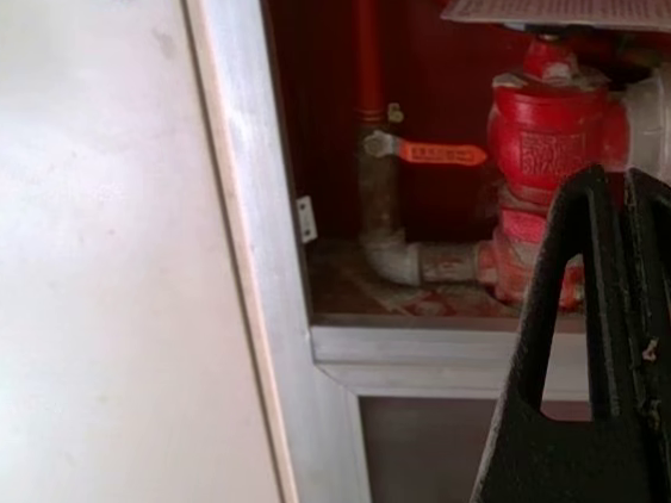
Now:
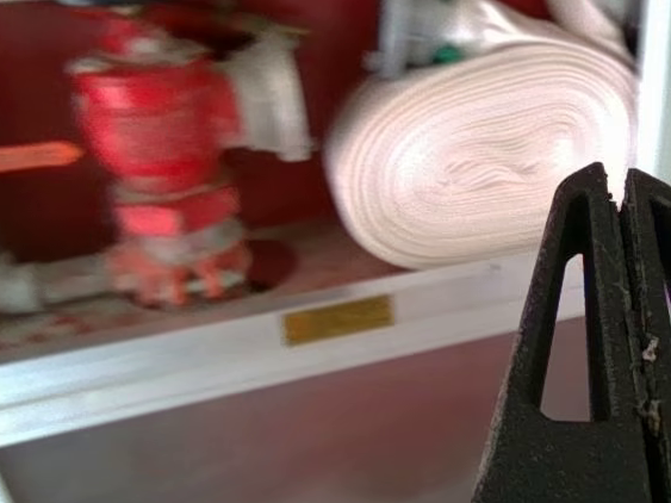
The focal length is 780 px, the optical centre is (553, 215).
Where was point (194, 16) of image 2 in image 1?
[601, 46]
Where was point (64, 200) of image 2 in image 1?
[455, 195]
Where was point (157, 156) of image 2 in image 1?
[546, 171]
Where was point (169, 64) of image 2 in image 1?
[576, 90]
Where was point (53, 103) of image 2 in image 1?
[461, 106]
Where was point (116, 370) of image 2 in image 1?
[472, 354]
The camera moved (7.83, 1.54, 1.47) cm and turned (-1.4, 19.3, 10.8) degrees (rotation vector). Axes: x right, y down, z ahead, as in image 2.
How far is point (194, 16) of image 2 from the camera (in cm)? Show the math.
Same point in image 1: (601, 46)
Lens distortion: small
With the camera's turn undone = (601, 46) rotated by (1.4, -19.3, -10.8) degrees = (297, 37)
Disparity in x = 297 - 194 = 103 px
Pixels from centre = 297 - 553 = -256 px
Depth = (focal length · move right - pixels from centre · move ahead) / disparity = (780 · 7.83 - (-256) · 1.47) / 103 = (6107.4 - (-376.32)) / 103 = 6483.72 / 103 = 62.9 cm
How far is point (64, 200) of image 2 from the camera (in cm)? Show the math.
Same point in image 1: (455, 195)
Lens distortion: small
With the camera's turn undone = (455, 195) rotated by (1.4, -19.3, -10.8) degrees = (162, 220)
Disparity in x = 162 - 64 = 98 px
Pixels from centre = 162 - 553 = -391 px
Depth = (focal length · move right - pixels from centre · move ahead) / disparity = (780 · 7.83 - (-391) · 1.47) / 98 = (6107.4 - (-574.77)) / 98 = 6682.17 / 98 = 68.2 cm
